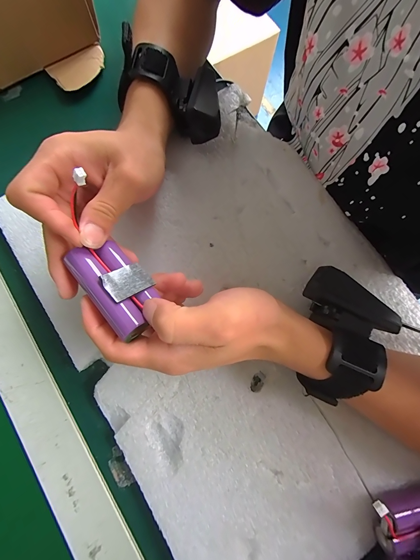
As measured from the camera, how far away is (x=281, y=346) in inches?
6.32

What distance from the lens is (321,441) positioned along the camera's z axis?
196mm

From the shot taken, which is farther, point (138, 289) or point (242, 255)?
point (242, 255)

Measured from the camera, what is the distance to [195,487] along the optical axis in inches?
7.32

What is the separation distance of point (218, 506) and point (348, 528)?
98mm

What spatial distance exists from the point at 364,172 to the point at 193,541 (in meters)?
0.32

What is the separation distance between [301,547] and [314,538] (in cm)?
1.1

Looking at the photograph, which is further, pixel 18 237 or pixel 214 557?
pixel 18 237

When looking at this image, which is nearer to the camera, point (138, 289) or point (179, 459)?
point (138, 289)

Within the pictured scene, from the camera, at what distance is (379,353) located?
16.2cm

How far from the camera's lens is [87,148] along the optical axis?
153 millimetres

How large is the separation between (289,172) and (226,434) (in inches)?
9.66

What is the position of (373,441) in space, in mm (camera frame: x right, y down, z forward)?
(128, 126, 194)

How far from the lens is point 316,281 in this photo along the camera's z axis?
0.641 ft

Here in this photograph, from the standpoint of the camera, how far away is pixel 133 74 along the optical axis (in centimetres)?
20.2

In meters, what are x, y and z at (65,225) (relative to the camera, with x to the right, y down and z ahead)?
(-0.084, -0.032, 0.146)

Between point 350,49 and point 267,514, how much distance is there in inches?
13.67

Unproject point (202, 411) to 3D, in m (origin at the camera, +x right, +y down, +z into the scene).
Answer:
(-0.006, 0.105, 0.200)

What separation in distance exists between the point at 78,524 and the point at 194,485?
0.09m

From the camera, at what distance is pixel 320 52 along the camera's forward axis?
0.19 metres

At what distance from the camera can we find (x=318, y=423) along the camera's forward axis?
19.8 cm

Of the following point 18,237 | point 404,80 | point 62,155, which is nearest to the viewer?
point 62,155

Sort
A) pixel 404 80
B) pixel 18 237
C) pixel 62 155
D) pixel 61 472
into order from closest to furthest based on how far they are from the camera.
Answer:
pixel 62 155, pixel 404 80, pixel 61 472, pixel 18 237
